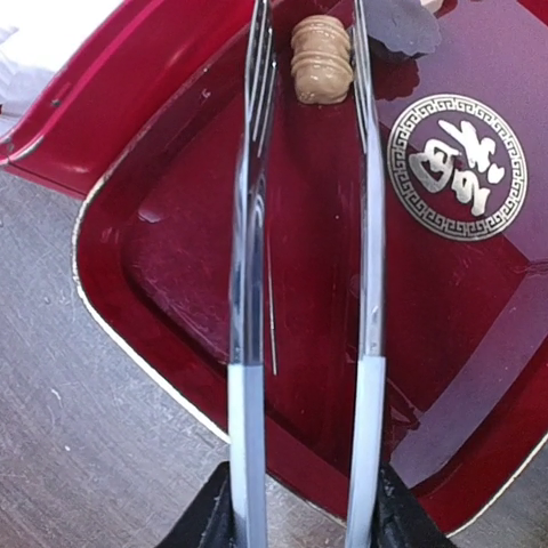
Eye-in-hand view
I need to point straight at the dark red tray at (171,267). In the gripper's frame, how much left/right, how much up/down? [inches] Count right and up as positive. (-1.8, 1.5)
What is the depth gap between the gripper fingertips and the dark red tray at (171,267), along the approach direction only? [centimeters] 5.5
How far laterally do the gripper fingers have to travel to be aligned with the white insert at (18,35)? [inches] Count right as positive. -4.4
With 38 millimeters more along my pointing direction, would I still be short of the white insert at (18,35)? yes
